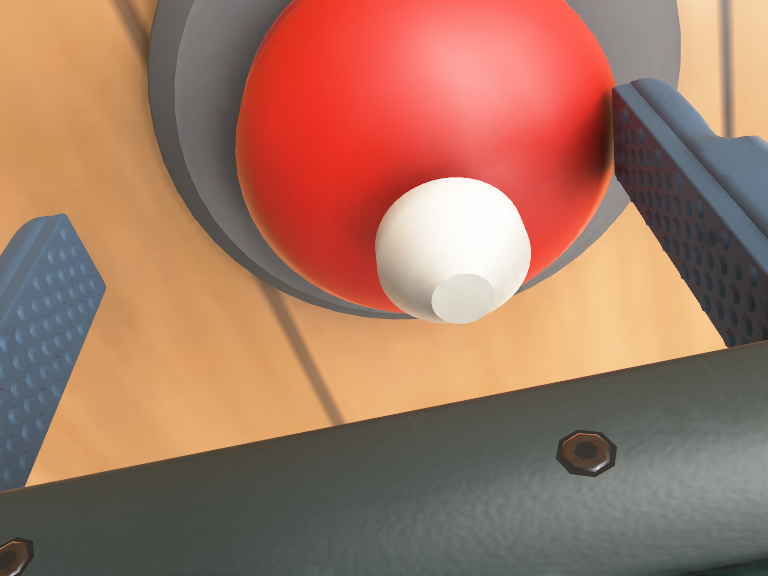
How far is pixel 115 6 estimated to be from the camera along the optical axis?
16.2cm

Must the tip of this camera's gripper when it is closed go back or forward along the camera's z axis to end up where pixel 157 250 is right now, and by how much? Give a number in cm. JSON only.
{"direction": "forward", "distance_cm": 4.9}

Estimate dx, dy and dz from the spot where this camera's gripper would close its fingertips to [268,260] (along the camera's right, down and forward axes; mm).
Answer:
(-21, 13, 37)

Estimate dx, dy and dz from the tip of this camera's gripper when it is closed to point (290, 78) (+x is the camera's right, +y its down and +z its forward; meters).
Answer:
(-0.008, -0.019, -0.018)

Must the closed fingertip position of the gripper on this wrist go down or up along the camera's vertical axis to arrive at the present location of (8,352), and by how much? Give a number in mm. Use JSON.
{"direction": "down", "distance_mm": 30}

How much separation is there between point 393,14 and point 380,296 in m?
0.06

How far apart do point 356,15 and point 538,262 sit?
64mm

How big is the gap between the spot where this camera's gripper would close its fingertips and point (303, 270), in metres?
0.02

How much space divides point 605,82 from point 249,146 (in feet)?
0.23

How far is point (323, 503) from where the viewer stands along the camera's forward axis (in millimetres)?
61

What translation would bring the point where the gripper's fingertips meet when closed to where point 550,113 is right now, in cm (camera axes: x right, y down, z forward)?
(3.9, -1.2, -1.7)

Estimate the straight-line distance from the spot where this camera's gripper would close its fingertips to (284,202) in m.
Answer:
0.01

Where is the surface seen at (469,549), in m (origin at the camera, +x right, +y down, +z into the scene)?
(0.006, 0.020, 0.055)

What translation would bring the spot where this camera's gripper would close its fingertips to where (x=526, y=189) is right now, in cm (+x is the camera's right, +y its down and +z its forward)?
(3.6, 0.1, -1.1)

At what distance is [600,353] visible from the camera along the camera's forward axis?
234 mm

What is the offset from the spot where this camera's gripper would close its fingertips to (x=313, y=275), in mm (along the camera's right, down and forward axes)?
(-7, 17, 7)

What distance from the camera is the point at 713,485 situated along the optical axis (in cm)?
5.5

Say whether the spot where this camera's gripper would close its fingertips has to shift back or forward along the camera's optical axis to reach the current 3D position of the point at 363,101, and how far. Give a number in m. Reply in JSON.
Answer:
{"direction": "back", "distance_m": 0.022}

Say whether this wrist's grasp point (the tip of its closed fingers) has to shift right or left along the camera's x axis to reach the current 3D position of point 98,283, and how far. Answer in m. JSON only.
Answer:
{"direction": "left", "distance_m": 0.052}

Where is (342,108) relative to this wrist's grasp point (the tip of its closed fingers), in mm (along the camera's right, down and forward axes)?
(1, -12, -20)
